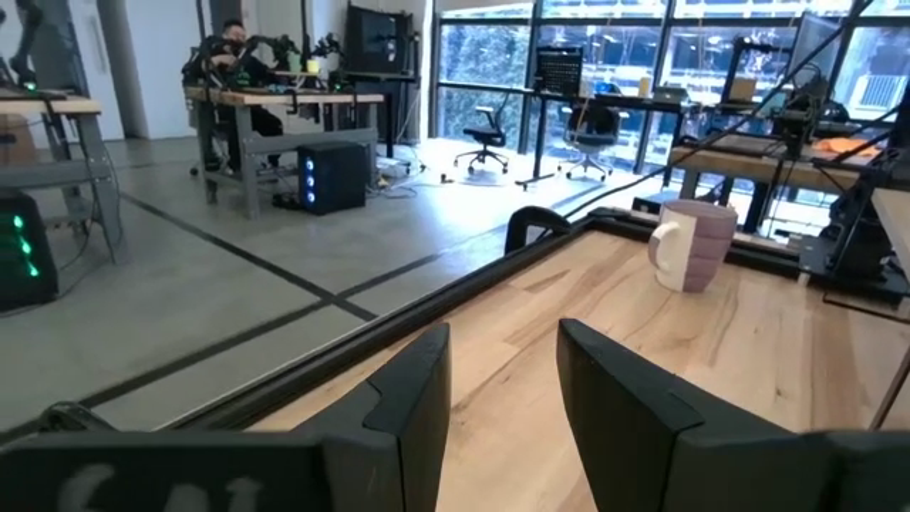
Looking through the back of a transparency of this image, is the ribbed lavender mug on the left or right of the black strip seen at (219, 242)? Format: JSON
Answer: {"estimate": "left"}
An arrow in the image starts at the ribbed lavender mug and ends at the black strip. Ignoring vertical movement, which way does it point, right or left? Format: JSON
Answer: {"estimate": "left"}
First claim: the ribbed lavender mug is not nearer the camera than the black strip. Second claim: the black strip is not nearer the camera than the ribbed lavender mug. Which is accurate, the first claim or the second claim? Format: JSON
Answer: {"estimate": "the second claim"}
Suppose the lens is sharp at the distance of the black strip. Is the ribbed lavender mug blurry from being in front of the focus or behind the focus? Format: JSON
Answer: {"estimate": "in front of the focus"}
